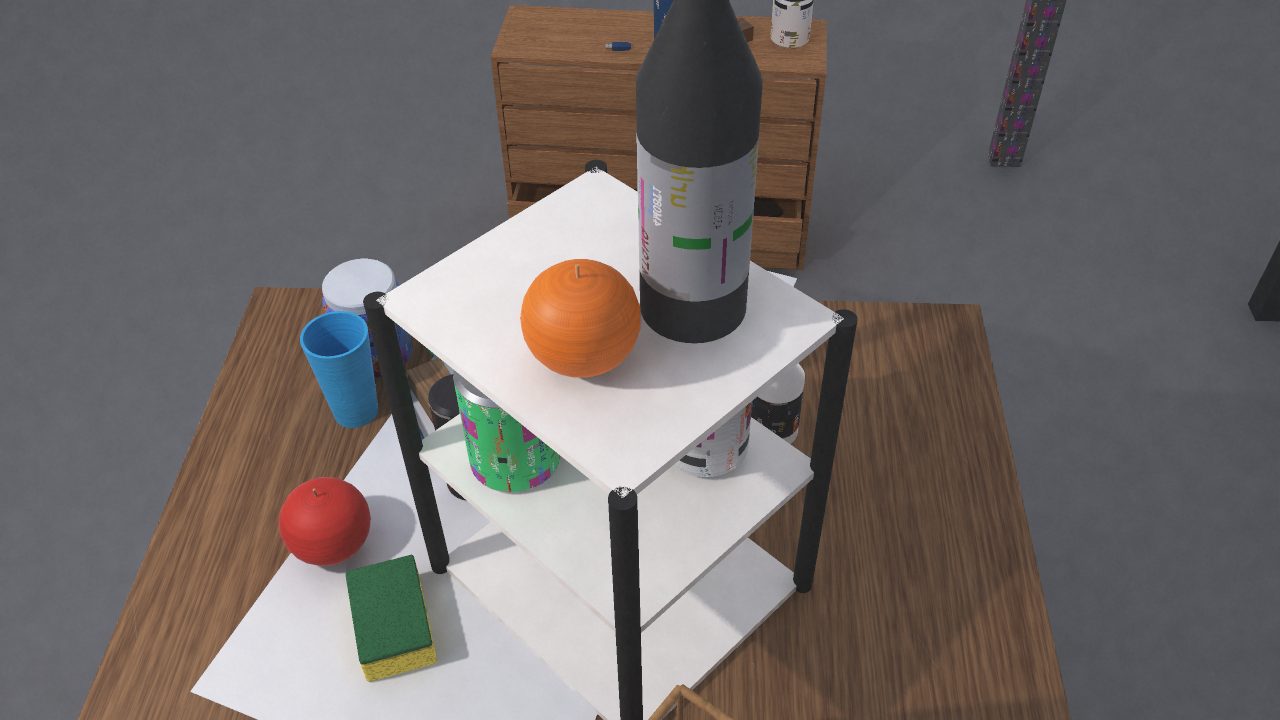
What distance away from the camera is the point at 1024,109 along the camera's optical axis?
8.095ft

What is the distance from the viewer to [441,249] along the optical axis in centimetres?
241.3

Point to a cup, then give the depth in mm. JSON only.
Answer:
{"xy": [345, 370], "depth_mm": 1133}

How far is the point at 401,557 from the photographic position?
1047 mm

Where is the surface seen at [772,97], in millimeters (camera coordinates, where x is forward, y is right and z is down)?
(2054, 235, -466)

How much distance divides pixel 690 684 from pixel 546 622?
0.461ft

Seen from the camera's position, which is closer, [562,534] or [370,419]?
[562,534]

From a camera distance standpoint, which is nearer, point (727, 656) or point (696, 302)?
point (696, 302)

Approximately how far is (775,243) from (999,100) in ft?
2.926

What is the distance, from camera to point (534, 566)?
107.2 centimetres

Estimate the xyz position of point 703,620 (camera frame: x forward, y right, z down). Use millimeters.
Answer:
(1031, 57, 232)

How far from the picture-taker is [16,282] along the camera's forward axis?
2.361 m

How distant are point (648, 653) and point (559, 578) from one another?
0.180 metres

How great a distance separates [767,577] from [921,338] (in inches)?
14.58

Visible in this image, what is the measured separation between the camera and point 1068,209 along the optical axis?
2.475 meters

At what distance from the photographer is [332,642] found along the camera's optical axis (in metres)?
1.030

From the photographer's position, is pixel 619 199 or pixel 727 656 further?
pixel 727 656

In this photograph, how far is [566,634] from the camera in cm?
102.3
